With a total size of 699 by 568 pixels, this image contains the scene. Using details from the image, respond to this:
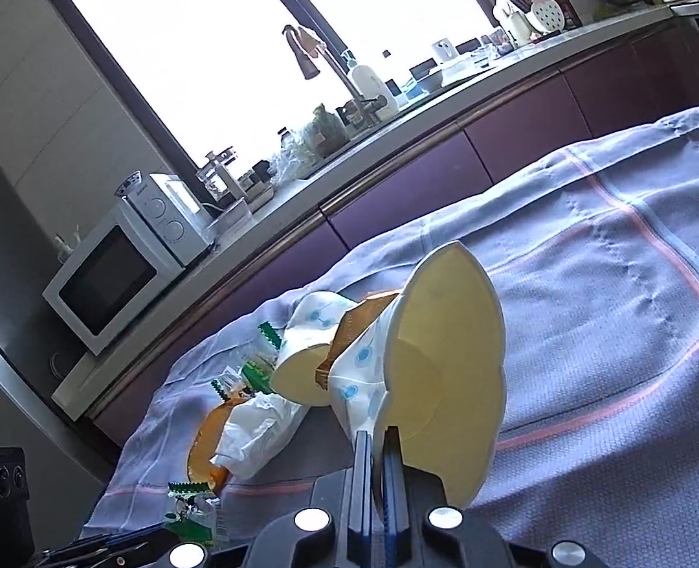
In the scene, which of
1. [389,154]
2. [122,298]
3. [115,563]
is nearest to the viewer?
[115,563]

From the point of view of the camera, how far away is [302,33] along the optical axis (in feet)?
3.212

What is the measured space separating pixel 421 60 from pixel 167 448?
1352 millimetres

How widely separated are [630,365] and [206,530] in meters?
0.244

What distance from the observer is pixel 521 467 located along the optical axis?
0.138 m

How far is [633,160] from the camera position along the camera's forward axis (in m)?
0.262

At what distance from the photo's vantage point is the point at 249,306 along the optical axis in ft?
2.542

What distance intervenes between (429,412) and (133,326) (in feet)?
3.013

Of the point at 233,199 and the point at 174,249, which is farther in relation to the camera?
the point at 233,199

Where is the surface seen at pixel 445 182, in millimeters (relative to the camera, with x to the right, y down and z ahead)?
(193, -211, 782)

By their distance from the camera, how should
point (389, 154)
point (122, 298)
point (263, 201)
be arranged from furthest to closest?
point (263, 201)
point (122, 298)
point (389, 154)

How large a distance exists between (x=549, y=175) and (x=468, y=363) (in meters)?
0.263

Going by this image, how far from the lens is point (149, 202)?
0.874 m

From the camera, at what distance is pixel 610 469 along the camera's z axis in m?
0.110

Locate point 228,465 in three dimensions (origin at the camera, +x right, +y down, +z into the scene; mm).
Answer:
(-76, 108, 216)

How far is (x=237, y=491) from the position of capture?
24.1 cm

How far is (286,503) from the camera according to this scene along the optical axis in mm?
205

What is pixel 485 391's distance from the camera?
0.444 ft

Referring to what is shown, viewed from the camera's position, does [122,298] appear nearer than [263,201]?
Yes

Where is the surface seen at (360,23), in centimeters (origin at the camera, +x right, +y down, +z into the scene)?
(2.4, -101.8, 130.2)

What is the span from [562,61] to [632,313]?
90.6cm

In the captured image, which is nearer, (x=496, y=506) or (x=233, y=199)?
(x=496, y=506)

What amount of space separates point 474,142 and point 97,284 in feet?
3.160
